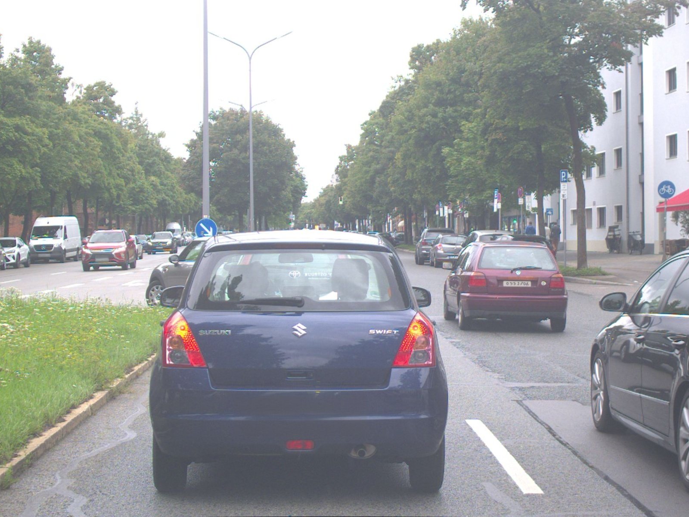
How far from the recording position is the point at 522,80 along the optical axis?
45910 mm

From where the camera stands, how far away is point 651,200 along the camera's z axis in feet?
237

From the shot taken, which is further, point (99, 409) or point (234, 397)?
point (99, 409)

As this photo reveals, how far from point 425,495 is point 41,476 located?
246 centimetres

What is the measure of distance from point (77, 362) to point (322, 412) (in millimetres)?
5462

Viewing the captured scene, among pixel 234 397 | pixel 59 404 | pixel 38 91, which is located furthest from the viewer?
pixel 38 91

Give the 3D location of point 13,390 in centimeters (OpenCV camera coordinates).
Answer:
(-251, 99, 1116)

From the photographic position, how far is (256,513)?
789 centimetres

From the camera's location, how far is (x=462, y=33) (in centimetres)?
7181

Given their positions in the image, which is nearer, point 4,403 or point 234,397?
point 234,397

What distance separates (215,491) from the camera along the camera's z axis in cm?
795

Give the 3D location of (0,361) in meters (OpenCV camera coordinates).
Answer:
(-3.23, 0.96, 13.80)

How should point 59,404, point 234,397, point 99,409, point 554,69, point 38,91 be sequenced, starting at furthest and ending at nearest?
point 38,91 > point 554,69 > point 99,409 > point 59,404 > point 234,397

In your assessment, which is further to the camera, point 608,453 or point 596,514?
point 608,453

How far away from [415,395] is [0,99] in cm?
5891

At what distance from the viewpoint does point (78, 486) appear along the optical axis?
869 cm

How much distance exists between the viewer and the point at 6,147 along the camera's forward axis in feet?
229

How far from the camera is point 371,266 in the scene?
8795 millimetres

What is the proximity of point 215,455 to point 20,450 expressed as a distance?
1.74 meters

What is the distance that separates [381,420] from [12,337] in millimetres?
8798

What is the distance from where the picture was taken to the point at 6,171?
67.7 metres

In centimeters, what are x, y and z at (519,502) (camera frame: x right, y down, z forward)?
(97, 133, 815)

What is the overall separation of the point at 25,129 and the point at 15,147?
278 centimetres
